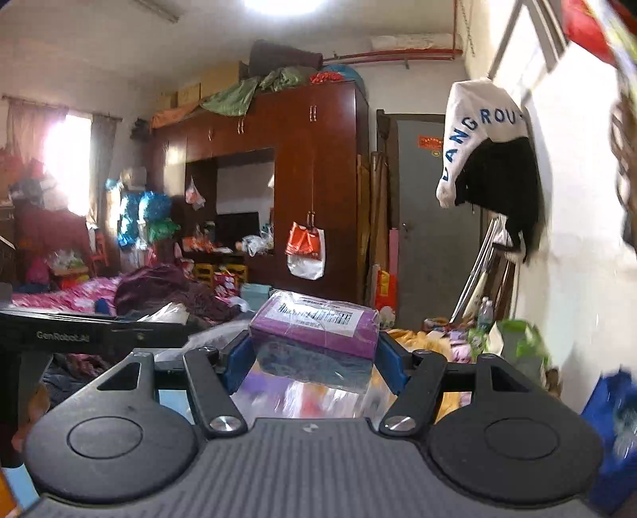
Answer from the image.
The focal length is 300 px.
(1) 0.05 metres — is the purple wrapped box at 315,327 closer than that to the camera?
Solution: No.
